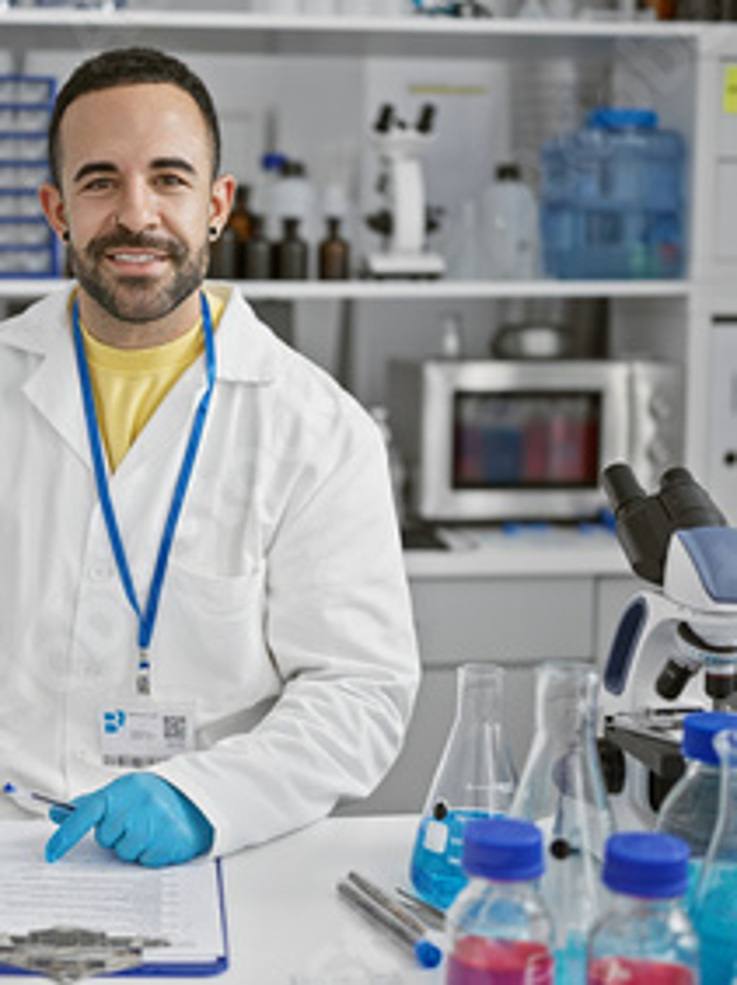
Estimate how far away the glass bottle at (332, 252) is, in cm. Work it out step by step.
Endpoints: (333, 216), (334, 280)
Actual span ≈ 12.8 cm
Apparent span = sqrt((334 - 333)^2 + (280 - 216)^2) = 64 px
Focal length ≈ 1560 px
Depth = focal length * actual span / apparent span = 1560 * 12.8 / 64 = 312.0 cm
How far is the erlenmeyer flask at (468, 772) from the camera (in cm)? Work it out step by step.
Endpoints: (502, 669), (441, 910)
Actual span ≈ 20.3 cm
Apparent span = sqrt((502 - 441)^2 + (910 - 669)^2) = 249 px
Depth = focal length * actual span / apparent span = 1560 * 20.3 / 249 = 127.2 cm
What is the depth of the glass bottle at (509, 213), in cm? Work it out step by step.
Endpoints: (507, 162), (511, 279)
Actual span ≈ 24.6 cm
Apparent span = sqrt((511 - 507)^2 + (279 - 162)^2) = 117 px
Depth = focal length * actual span / apparent span = 1560 * 24.6 / 117 = 328.0 cm
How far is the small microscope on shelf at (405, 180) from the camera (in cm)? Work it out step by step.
Endpoints: (390, 103), (390, 278)
Actual span ≈ 34.8 cm
Apparent span = 278 - 103 = 175 px
Depth = focal length * actual span / apparent span = 1560 * 34.8 / 175 = 310.2 cm
